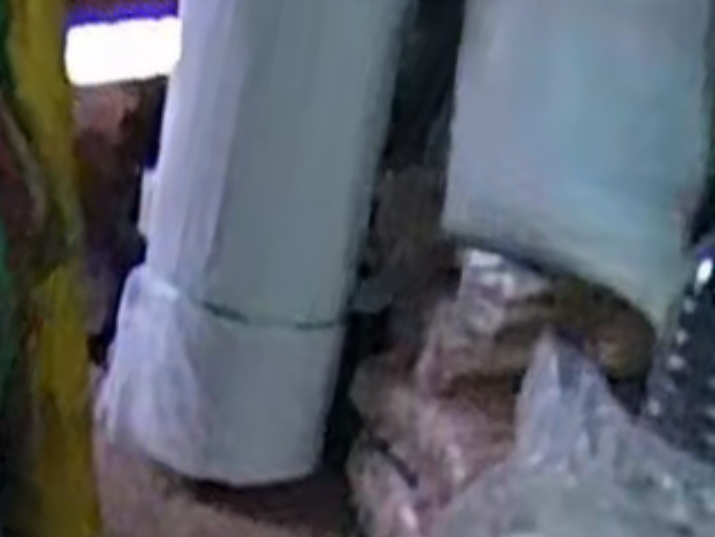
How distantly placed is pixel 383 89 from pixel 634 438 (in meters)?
0.68

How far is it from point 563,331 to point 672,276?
0.461ft

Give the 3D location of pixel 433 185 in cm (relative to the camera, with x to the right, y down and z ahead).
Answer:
(10.9, -11.8, 255.6)

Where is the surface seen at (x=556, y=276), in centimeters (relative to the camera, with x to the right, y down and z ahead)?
(22.2, 0.9, 199.7)

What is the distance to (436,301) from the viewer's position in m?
2.06

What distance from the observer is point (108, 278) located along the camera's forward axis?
7.872 feet

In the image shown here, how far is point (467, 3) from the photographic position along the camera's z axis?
7.052 feet

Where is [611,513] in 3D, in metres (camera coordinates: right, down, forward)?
(0.261, 0.251, 1.821)

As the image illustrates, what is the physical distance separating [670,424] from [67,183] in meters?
0.75

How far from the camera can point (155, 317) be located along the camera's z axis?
239.4 cm

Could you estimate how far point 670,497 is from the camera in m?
1.81

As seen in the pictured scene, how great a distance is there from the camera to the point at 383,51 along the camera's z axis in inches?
90.33

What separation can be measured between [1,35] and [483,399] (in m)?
0.87

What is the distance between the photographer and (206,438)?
250.6 cm

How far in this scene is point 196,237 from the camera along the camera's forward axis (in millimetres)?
2331

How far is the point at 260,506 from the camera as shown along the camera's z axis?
86.17 inches

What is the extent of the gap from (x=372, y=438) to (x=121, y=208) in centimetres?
48.3
